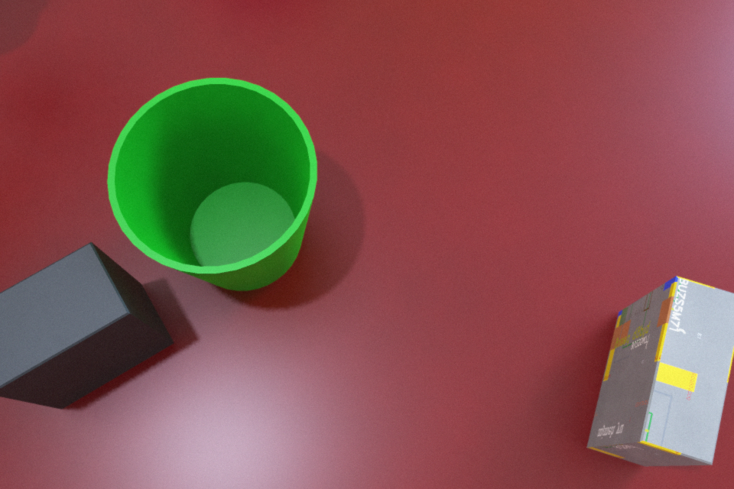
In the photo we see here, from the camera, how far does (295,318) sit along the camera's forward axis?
0.413m

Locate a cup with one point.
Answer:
(215,182)

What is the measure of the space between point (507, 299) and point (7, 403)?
26.1 cm

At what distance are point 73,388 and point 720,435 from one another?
320mm

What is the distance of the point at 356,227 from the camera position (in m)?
0.427

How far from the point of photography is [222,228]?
42.2cm

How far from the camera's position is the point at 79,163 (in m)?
0.437

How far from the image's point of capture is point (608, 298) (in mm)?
416

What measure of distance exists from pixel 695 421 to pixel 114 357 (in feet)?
0.847

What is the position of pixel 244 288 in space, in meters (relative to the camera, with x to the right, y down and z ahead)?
(-0.062, 0.022, 0.403)

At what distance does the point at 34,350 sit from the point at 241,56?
0.210 meters

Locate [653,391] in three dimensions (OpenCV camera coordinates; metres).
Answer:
(0.117, 0.060, 0.323)

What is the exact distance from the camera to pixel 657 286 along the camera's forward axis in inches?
16.46

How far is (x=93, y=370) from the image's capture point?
0.372 metres

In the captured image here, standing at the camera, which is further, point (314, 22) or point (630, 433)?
point (314, 22)

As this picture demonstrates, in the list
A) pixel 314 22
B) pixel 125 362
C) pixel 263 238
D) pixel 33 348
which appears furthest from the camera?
pixel 314 22

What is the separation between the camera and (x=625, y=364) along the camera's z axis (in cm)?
37.1

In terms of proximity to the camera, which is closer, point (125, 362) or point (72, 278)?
point (72, 278)
